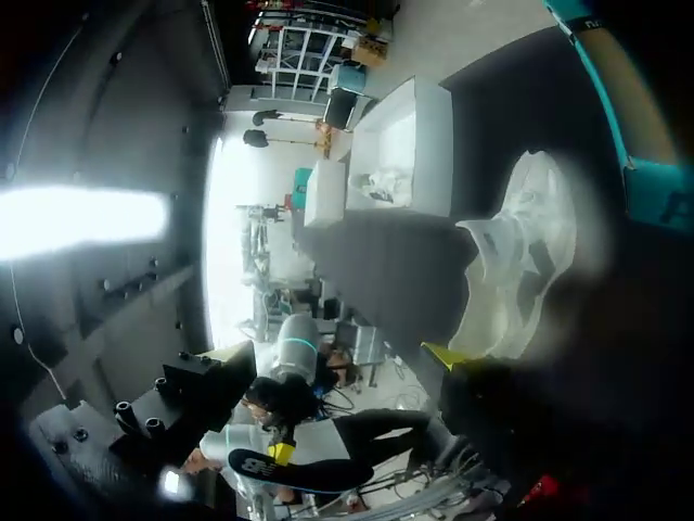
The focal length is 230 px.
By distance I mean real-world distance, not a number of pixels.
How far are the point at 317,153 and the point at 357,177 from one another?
4254 millimetres

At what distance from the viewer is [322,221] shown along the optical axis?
3.954ft

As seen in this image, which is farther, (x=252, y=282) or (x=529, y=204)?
(x=252, y=282)

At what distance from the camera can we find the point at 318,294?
3.446 metres

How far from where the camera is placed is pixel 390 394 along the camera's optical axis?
6.292 ft

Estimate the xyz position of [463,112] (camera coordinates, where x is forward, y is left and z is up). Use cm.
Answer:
(33.3, -24.6, 30.1)

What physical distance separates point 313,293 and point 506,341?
3345mm

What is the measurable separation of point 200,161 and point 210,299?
2.961 meters

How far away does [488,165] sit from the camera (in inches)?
11.90

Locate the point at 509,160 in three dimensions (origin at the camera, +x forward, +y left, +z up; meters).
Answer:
(0.258, -0.264, 0.162)

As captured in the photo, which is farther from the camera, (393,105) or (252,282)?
(252,282)

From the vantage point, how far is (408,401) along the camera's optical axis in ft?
5.376

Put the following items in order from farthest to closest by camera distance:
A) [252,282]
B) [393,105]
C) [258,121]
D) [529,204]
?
[258,121] > [252,282] > [393,105] > [529,204]

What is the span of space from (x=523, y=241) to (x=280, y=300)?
4183mm

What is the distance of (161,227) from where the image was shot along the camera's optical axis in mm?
3195

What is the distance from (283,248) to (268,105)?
312.2 centimetres

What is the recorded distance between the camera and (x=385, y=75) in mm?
2114

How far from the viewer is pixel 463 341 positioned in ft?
0.818

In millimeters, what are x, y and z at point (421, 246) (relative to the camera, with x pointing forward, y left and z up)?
(503, -186, 38)

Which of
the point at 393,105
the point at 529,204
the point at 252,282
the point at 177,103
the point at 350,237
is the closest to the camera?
the point at 529,204

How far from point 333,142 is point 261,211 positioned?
328.3cm

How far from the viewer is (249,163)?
4077mm

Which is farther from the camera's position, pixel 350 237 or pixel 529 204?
pixel 350 237
